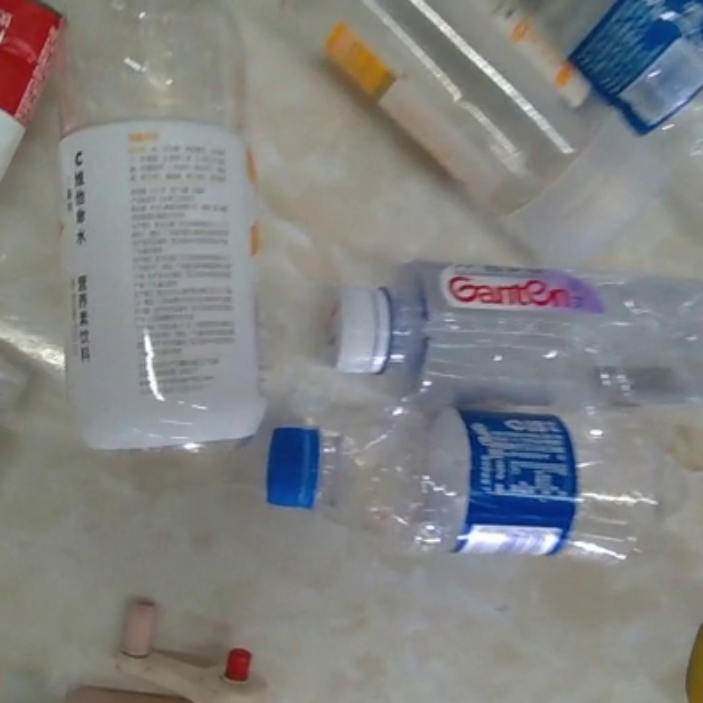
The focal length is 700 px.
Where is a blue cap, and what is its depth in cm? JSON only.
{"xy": [295, 448], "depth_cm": 25.6}
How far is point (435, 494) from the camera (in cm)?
25.1
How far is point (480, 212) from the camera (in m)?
0.303
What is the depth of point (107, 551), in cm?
27.6
